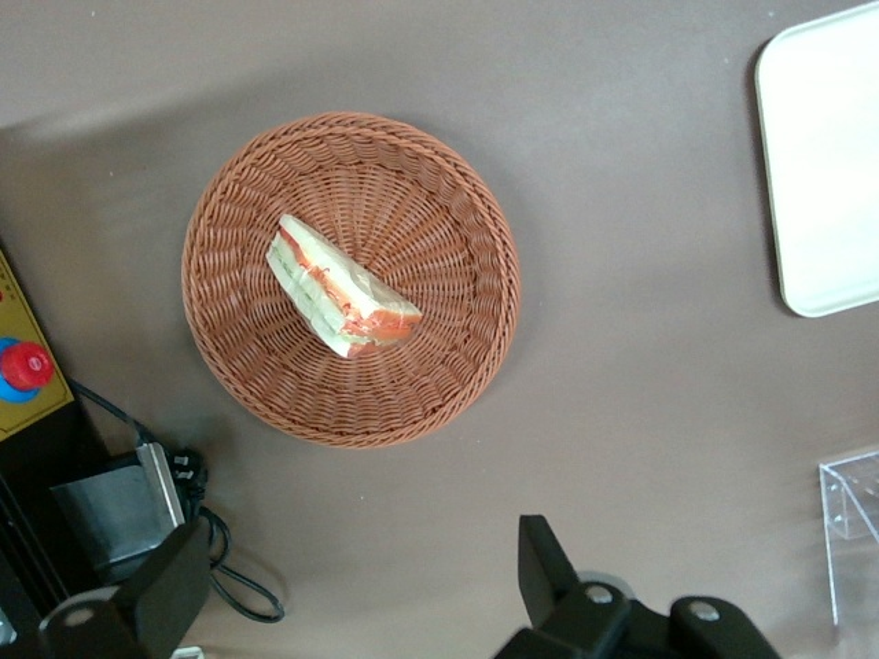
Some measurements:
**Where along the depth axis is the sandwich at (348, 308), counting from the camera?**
approx. 39.8 cm

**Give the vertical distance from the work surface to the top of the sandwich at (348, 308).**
approx. 12.8 cm

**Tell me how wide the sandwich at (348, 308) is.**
approx. 6.0 cm

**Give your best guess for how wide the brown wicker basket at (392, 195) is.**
approx. 28.8 cm

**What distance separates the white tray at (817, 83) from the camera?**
approx. 47.4 cm

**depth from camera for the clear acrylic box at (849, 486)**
approx. 58.2 cm

